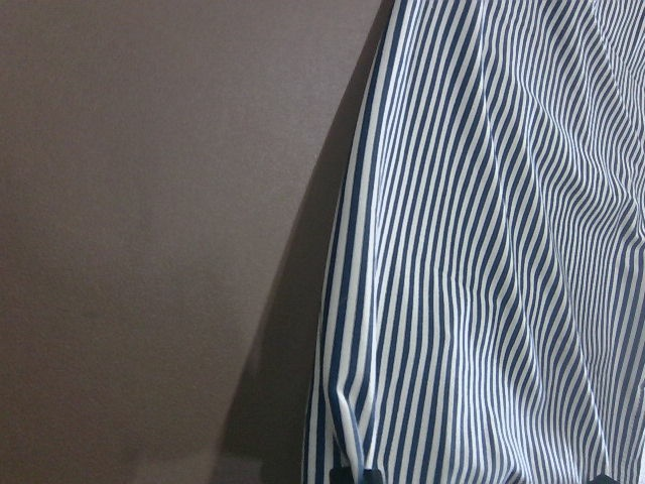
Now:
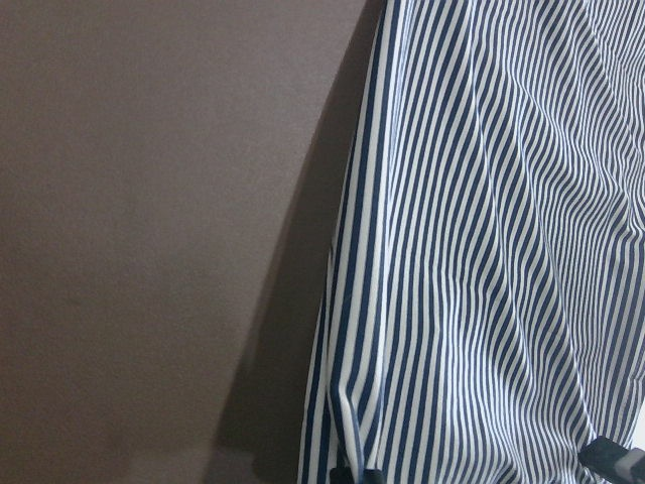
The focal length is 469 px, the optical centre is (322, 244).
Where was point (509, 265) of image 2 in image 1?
[519, 274]
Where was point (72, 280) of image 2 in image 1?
[88, 293]
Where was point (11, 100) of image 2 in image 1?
[29, 114]
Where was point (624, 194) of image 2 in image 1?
[633, 200]
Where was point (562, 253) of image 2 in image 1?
[572, 262]
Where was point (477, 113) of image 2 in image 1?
[487, 122]
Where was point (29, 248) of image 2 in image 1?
[47, 261]
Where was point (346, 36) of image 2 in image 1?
[357, 46]
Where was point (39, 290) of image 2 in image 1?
[56, 303]
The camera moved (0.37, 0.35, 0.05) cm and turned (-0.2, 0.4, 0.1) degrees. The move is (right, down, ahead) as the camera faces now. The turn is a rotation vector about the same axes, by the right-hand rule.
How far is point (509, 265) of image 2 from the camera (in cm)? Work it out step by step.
In image 1: (519, 274)
Lens distortion: small
Without the rotation = (519, 274) rotated by (0.2, -0.4, -0.1) degrees = (515, 272)
Shift in y = 272 - 265 = 7 px, too small to triangulate
Depth by eye ~ 26.8 cm
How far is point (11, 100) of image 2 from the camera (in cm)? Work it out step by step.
In image 1: (29, 114)
Lens distortion: small
Without the rotation = (29, 114) rotated by (0.2, -0.4, -0.1) degrees = (24, 112)
Shift in x = 24 - 11 = 13 px
Pixels from centre = 24 - 322 = -298 px
Depth = (focal length * move right - pixels from centre * move ahead) / shift = (469 * 0.37 - (-298) * 0.05) / 13 = (173.53 - (-14.9)) / 13 = 188.43 / 13 = 14.5 cm
